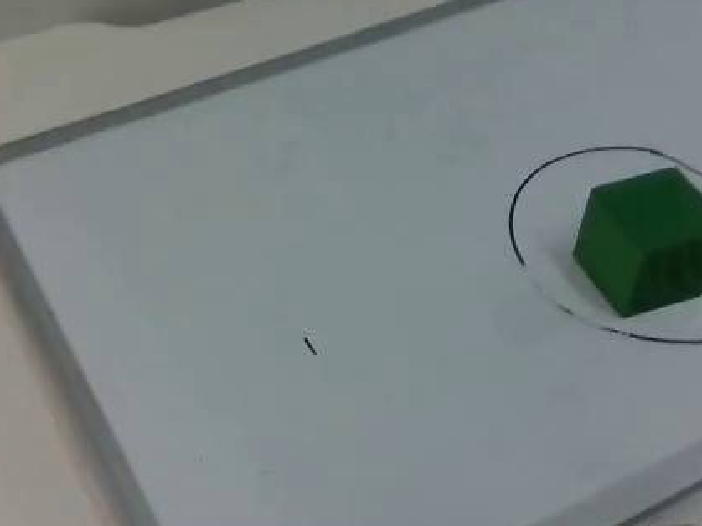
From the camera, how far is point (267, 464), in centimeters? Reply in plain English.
Measured from the camera, point (267, 464) is 46.2 cm away.
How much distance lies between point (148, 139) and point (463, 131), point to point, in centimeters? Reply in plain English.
Between point (148, 139) and point (463, 131), the distance is 19.4 cm.
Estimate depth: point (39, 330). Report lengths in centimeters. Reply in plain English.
The estimated depth of point (39, 330) from the camera is 52.3 cm.
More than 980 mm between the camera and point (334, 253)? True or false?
False
